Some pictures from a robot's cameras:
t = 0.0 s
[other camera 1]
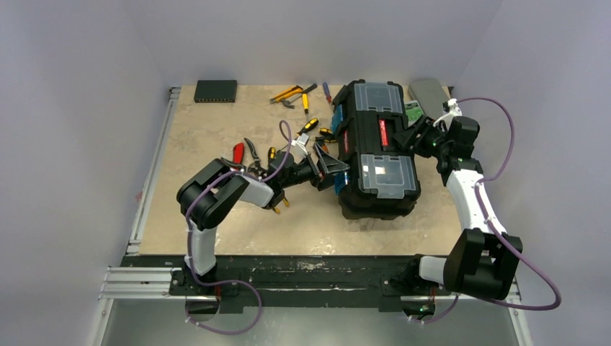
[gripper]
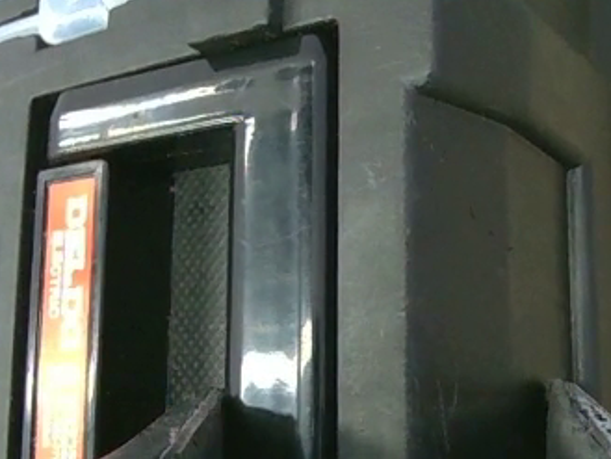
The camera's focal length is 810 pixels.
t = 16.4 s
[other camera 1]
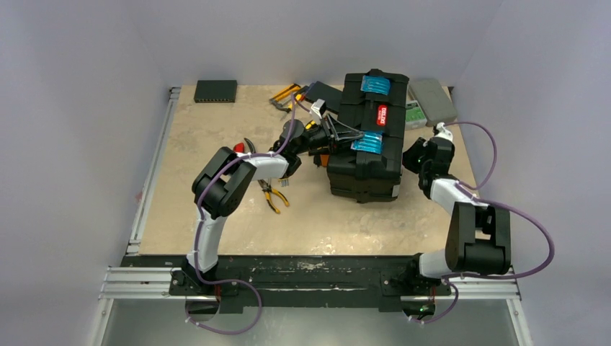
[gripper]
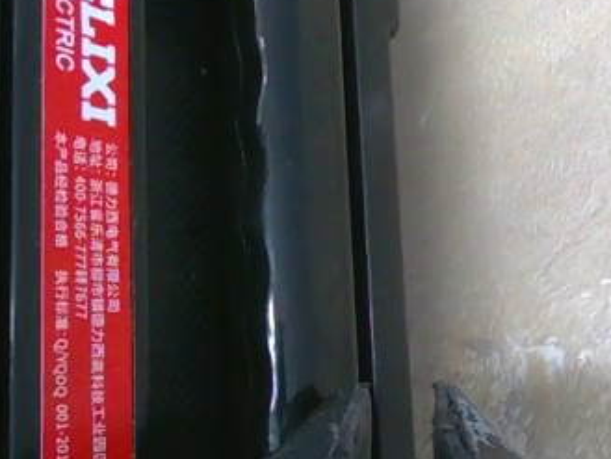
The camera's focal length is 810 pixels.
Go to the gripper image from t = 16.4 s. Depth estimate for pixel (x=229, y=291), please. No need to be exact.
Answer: 0.14 m
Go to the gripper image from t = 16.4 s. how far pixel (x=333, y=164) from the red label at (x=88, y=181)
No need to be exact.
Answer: 0.06 m
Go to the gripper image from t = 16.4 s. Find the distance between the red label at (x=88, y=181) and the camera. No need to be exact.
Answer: 0.11 m
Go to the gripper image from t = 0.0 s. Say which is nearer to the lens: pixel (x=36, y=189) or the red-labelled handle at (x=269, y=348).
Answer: the red-labelled handle at (x=269, y=348)
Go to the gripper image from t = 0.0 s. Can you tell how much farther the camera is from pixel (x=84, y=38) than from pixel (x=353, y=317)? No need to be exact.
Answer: 0.04 m
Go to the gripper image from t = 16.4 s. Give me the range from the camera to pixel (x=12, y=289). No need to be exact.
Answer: 0.10 m
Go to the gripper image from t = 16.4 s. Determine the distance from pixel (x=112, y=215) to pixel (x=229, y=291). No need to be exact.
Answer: 0.04 m
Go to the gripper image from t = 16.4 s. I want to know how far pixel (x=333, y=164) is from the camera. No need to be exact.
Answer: 0.16 m
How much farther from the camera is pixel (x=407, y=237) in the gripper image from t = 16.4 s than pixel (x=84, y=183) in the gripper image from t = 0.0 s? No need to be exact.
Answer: 0.07 m
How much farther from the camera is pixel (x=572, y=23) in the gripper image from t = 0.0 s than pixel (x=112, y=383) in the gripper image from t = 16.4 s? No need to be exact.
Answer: 0.05 m
